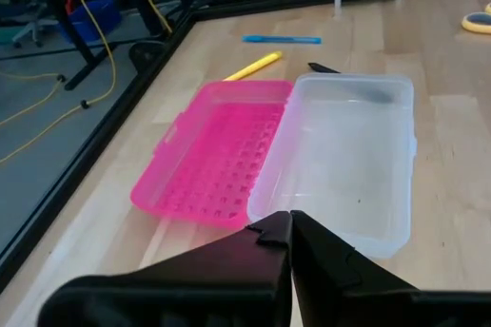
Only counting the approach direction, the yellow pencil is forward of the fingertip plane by 43cm.
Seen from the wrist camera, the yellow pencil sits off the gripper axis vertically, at 6cm up.
